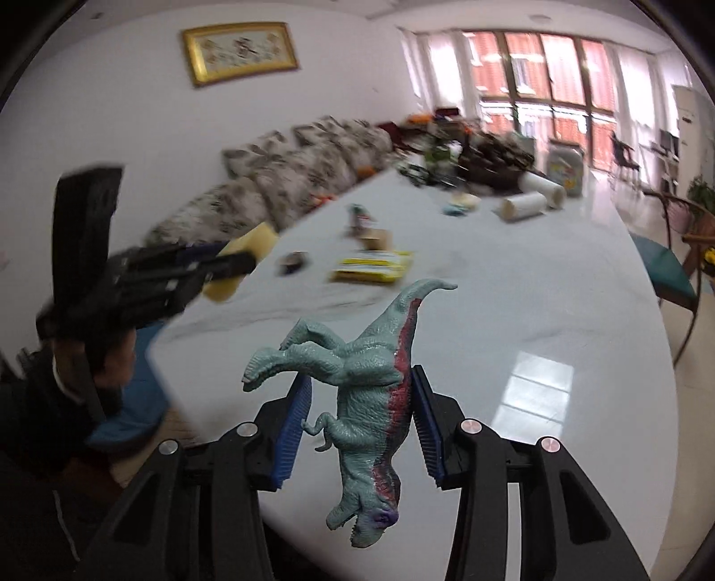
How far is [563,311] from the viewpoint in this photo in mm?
268

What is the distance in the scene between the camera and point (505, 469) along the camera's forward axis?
0.056 metres

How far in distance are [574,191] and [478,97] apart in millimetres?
4023

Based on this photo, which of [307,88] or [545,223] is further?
[307,88]

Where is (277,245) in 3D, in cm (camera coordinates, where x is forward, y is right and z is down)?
(60.1, -19.1, -15.2)

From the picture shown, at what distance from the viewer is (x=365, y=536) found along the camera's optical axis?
3.39 inches

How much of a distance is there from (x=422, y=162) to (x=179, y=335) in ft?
3.134

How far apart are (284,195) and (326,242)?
1319mm

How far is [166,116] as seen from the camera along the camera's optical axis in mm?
999

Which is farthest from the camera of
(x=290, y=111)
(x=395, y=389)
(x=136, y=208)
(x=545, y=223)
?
(x=290, y=111)

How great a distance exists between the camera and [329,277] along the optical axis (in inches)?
17.12

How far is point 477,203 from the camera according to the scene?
1.734 feet

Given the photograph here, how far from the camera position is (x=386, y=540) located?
15.0 cm

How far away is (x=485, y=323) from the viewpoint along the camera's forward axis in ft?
0.945

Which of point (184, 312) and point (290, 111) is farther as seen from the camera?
point (290, 111)

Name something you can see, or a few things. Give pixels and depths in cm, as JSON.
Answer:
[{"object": "toy dinosaur", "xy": [370, 402], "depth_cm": 10.6}, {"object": "white table", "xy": [514, 290], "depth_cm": 31.6}]

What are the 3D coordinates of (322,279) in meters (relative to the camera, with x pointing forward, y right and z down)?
(0.434, -0.061, -0.051)

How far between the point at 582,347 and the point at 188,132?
1.930 meters
